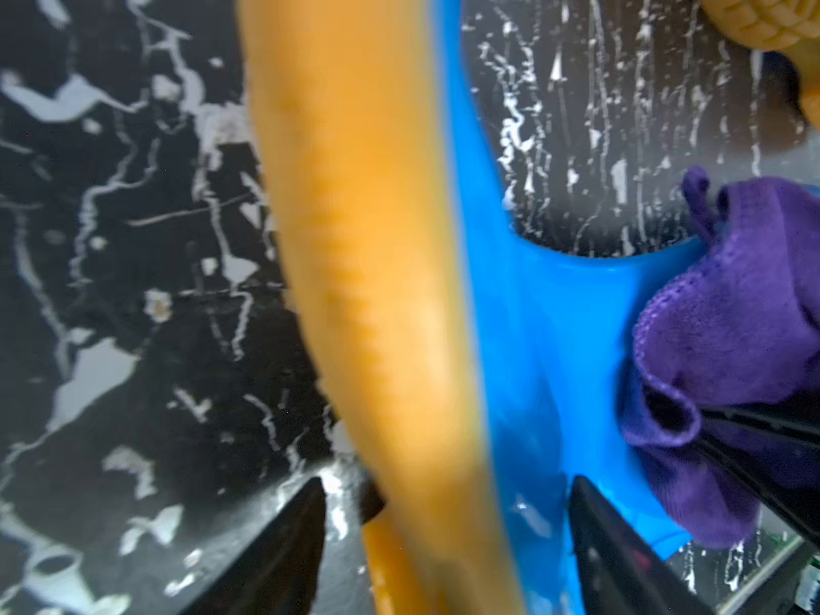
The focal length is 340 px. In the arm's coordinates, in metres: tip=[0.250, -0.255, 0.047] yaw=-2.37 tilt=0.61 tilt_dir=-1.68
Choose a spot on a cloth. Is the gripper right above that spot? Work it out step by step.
Cloth: pixel (755, 329)
Going straight down, the gripper lands at: (402, 438)
Offset right in the image ≈ 0.122 m
Offset up in the image ≈ 0.036 m
Image right, in the arm's axes = (cos(yaw), sin(yaw)) = (cos(-2.37), sin(-2.37)) = (-0.717, -0.697)
Image up, in the arm's axes = (-sin(yaw), cos(yaw)) = (0.697, -0.717)
Move = offset right × image right + offset up × image up = 0.122 × (-0.717, -0.697) + 0.036 × (0.697, -0.717) = (-0.062, -0.111) m
Target = tip + move = (0.250, -0.255) + (-0.062, -0.111) = (0.188, -0.366) m
Distance to move = √((-0.062)² + (-0.111)²) = 0.127 m
Lined up (within 0.02 m)? 0.127 ≥ 0.02, so no
